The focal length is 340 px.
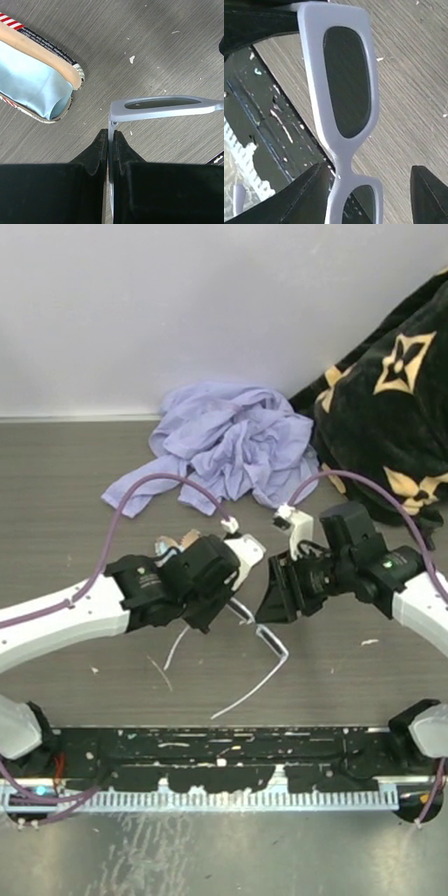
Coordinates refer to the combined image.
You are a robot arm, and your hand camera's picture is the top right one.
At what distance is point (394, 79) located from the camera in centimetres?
29.9

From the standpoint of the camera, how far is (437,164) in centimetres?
27.8

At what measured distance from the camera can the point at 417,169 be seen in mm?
130

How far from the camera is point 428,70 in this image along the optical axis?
0.28 meters

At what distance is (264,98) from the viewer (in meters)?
0.42

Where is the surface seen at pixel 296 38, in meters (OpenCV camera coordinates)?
(-0.041, -0.078, 0.375)

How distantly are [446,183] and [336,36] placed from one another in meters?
0.18

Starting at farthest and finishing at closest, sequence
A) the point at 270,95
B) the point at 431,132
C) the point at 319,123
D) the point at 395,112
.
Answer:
1. the point at 270,95
2. the point at 395,112
3. the point at 431,132
4. the point at 319,123

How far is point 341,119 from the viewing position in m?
0.15

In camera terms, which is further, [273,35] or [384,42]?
[384,42]

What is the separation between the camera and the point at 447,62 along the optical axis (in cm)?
26.5

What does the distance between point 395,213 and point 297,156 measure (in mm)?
134

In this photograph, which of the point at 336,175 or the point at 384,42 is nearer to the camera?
the point at 336,175

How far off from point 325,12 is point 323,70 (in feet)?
0.08

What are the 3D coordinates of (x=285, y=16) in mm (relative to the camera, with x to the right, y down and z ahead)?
(-21, -41, 152)

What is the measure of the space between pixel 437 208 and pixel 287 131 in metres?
0.32

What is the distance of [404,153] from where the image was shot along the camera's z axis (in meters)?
0.30

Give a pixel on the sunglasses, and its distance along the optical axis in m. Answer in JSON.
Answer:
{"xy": [348, 88], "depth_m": 0.158}
